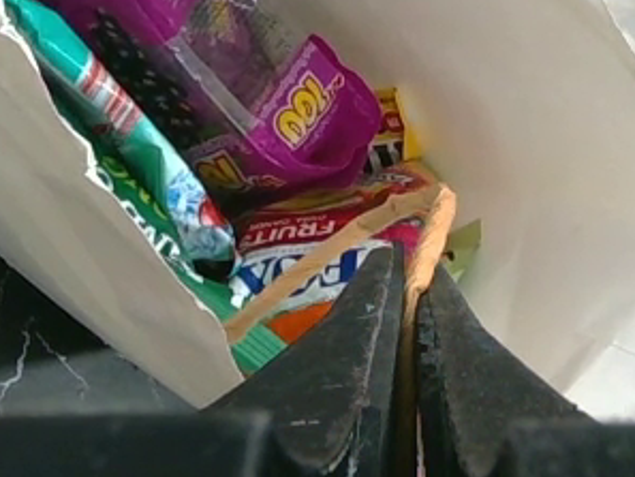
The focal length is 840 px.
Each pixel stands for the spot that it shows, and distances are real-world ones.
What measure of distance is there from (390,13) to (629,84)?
11.0 cm

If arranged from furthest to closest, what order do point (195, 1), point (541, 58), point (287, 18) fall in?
1. point (287, 18)
2. point (195, 1)
3. point (541, 58)

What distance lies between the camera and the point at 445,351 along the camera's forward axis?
3.77 inches

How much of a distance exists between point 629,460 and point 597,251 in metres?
0.317

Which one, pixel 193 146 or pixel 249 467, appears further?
pixel 193 146

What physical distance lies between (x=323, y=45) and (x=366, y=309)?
11.13 inches

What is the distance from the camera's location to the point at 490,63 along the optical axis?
336 mm

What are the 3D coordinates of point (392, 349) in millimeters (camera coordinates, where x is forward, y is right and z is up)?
(101, 9, -13)

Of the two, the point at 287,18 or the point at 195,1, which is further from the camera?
the point at 287,18

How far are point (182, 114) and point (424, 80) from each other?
4.23 inches

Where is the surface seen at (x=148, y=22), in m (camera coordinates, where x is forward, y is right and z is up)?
(0.324, -0.064, 0.083)

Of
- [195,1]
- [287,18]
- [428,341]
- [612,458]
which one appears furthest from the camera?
[287,18]

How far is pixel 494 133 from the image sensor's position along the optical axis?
0.363 m

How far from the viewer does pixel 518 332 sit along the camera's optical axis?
344 mm

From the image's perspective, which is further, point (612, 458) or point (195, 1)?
point (195, 1)

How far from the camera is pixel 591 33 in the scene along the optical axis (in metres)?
0.290

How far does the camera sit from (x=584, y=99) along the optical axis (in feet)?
1.045

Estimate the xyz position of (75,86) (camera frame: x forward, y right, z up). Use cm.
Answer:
(30.4, -8.5, 5.4)

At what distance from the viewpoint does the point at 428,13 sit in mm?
340

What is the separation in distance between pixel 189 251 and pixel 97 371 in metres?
0.118

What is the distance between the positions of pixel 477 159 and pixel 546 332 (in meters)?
0.091

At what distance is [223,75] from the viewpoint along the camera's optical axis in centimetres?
34.8

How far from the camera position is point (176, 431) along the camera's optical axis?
35mm
